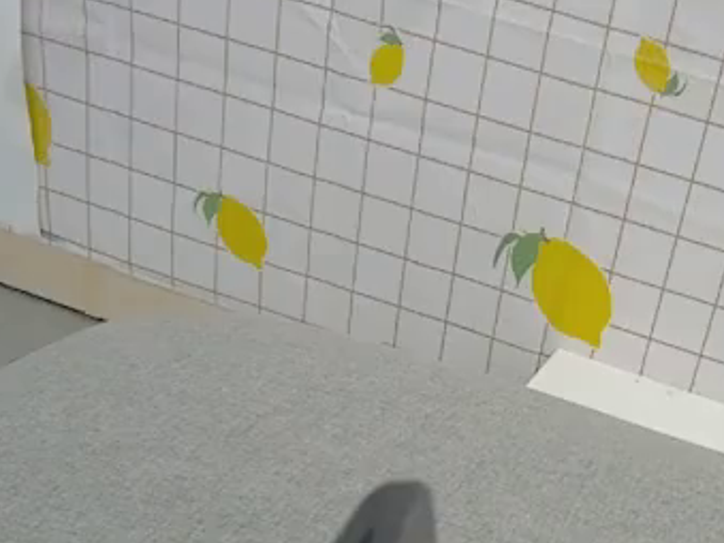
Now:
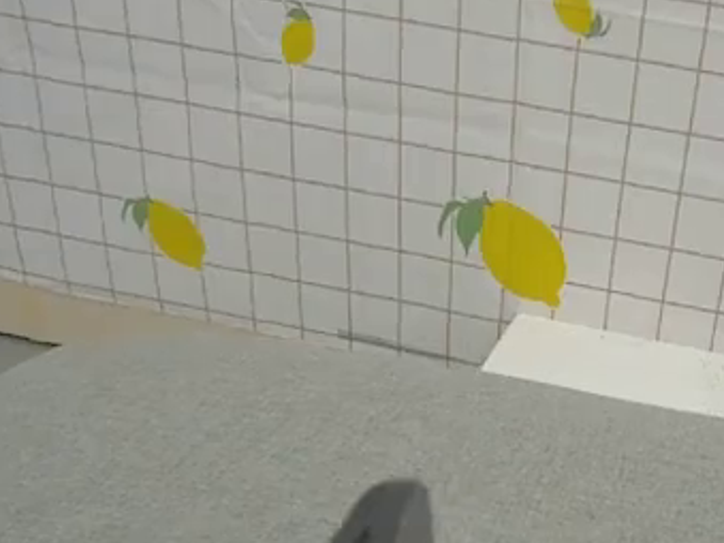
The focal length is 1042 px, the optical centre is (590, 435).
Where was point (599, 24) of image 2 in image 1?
[675, 84]
